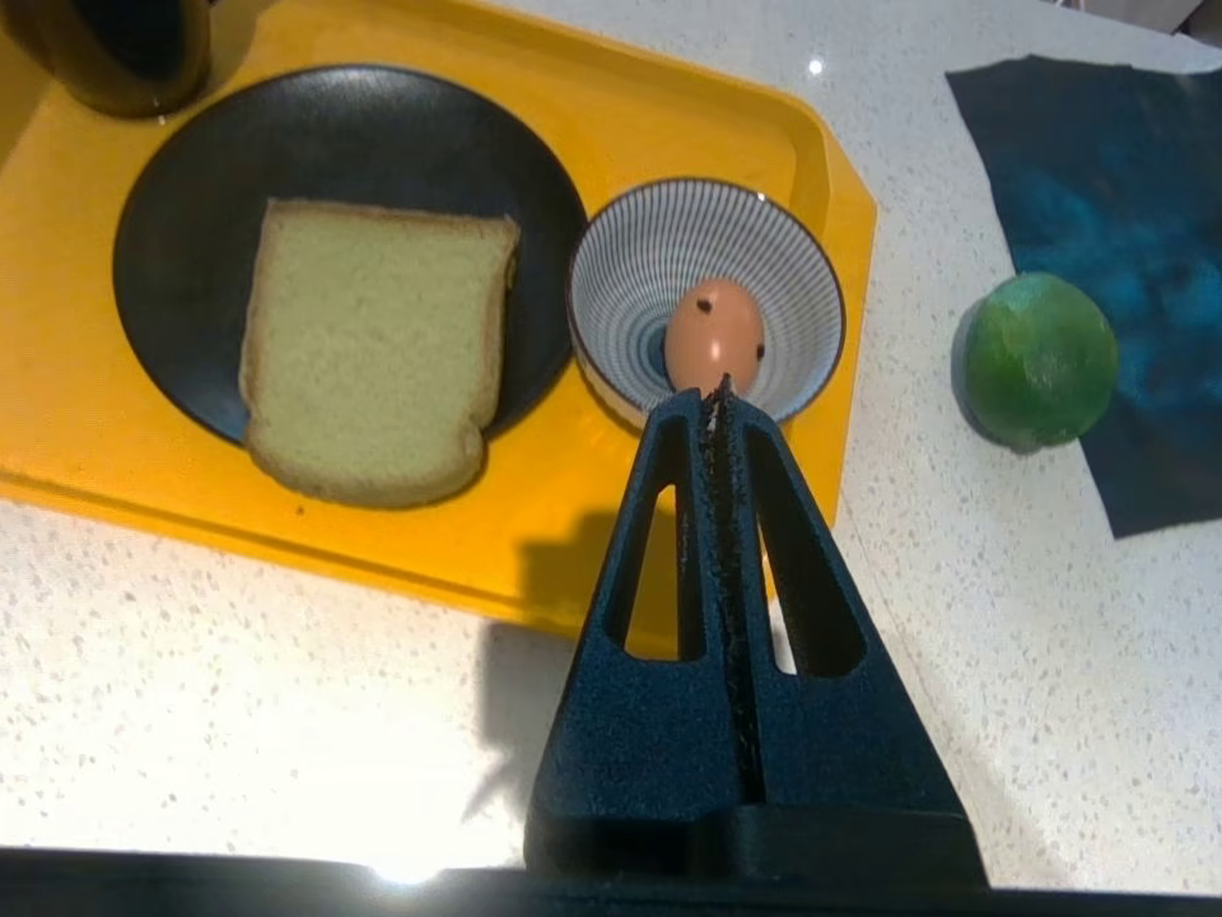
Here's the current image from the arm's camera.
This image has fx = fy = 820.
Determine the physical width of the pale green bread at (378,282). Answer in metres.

About 0.098 m.

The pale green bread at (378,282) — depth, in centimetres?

About 32.6 cm.

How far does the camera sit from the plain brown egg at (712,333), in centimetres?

About 33.2 cm.

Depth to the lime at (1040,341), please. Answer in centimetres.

About 34.6 cm.

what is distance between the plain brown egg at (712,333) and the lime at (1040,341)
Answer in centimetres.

About 14.2 cm.

